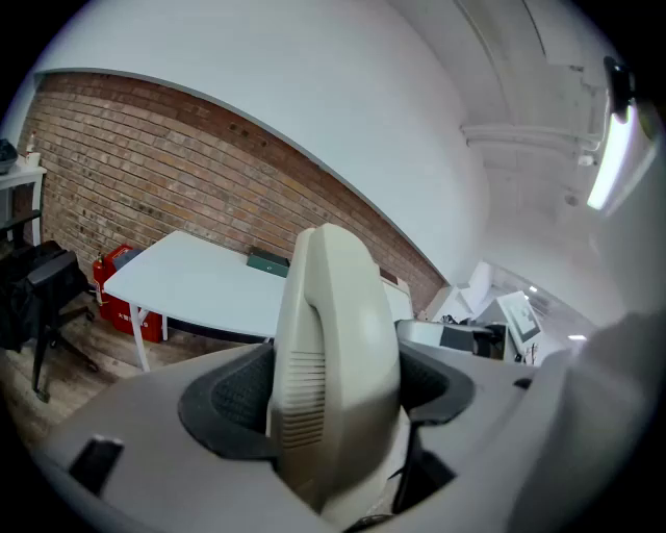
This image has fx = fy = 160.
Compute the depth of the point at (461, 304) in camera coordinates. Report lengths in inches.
127.7
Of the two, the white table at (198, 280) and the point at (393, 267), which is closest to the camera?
white table at (198, 280)
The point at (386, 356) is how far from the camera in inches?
2.6
